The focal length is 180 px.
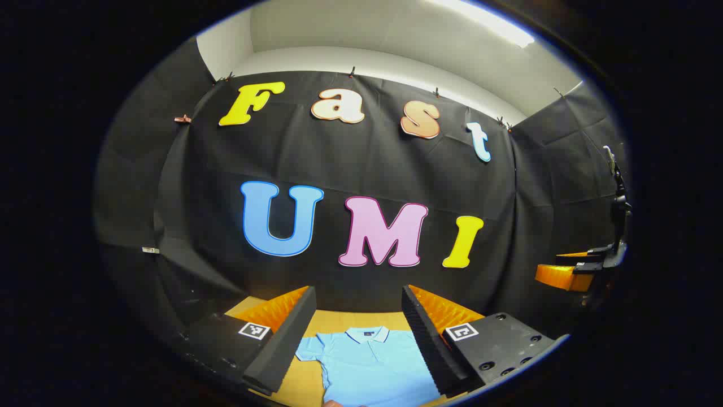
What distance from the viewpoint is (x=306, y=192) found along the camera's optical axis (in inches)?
25.79

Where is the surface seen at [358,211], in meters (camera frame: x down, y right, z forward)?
(0.022, -0.012, 0.684)

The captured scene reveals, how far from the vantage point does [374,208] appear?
69.2 centimetres

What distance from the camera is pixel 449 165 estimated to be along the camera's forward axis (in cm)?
75.2

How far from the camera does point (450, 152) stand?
758 millimetres

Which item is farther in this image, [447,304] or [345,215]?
[345,215]

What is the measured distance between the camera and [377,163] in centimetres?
71.4

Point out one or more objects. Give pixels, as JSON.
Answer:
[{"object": "light blue polo shirt", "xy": [369, 364]}, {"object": "wooden table", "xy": [308, 382]}]

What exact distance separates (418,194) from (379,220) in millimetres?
207

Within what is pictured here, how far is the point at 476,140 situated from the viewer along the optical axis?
2.558 feet

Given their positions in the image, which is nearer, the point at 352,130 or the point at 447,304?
the point at 447,304

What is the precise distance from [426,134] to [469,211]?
0.463 meters

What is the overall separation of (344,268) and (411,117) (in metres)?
0.838

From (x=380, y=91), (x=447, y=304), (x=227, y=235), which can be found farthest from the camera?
(x=380, y=91)

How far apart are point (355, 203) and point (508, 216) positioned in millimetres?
840

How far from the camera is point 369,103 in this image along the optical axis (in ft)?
2.435

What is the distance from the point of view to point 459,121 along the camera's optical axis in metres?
0.780

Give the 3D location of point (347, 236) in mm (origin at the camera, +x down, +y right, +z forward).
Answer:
(129, -53, 676)
